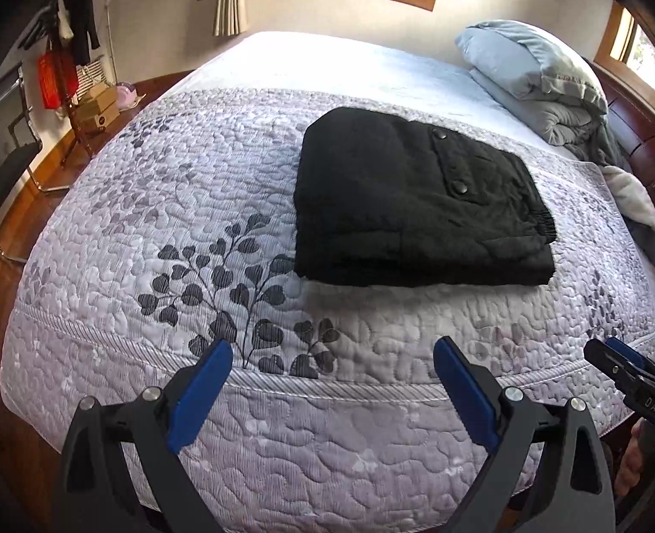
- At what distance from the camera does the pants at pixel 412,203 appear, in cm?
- approx. 21.7 centimetres
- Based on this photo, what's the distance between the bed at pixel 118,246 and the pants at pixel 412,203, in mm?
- approx. 351 millimetres
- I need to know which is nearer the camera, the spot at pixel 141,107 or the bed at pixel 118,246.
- the bed at pixel 118,246
